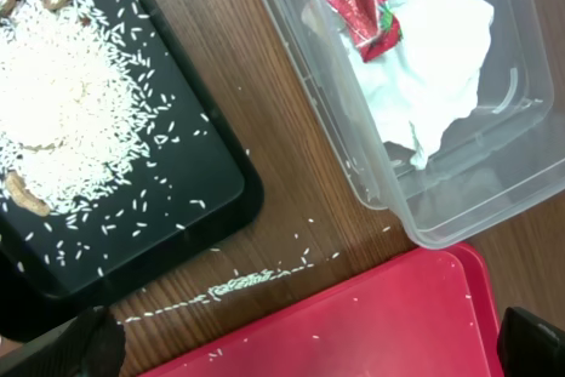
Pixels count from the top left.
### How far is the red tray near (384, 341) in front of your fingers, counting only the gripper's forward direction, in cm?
About 18.6 cm.

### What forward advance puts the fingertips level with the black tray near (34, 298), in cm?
About 13.9 cm.

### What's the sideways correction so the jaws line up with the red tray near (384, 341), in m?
0.067 m right.

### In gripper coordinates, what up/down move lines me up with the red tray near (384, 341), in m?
0.207 m down.

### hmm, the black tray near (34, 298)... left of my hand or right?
Left.

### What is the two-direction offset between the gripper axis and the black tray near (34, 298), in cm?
19.3 cm left, 11.7 cm down.

